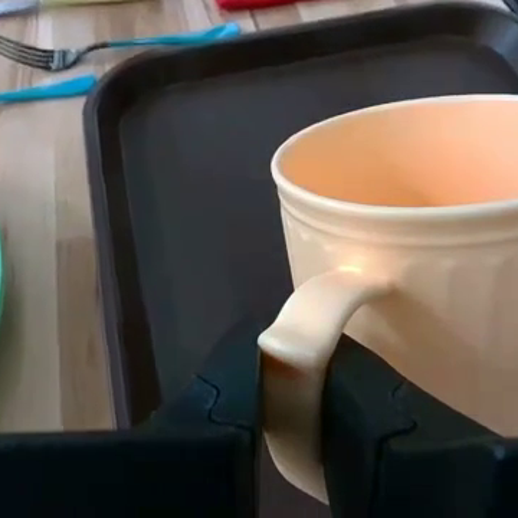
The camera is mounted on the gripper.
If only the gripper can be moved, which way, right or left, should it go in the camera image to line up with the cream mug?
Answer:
right
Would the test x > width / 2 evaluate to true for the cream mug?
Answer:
yes
